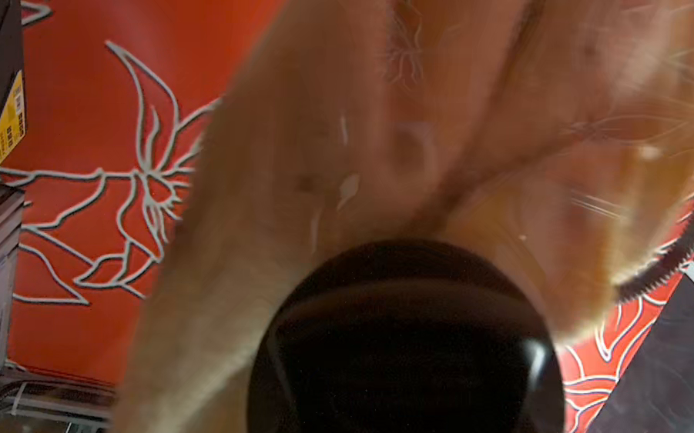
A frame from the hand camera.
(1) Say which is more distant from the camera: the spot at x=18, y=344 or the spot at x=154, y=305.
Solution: Probably the spot at x=18, y=344.
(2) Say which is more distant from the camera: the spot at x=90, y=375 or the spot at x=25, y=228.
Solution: Probably the spot at x=90, y=375.
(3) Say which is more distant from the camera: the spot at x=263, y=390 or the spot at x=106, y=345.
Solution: Probably the spot at x=106, y=345.
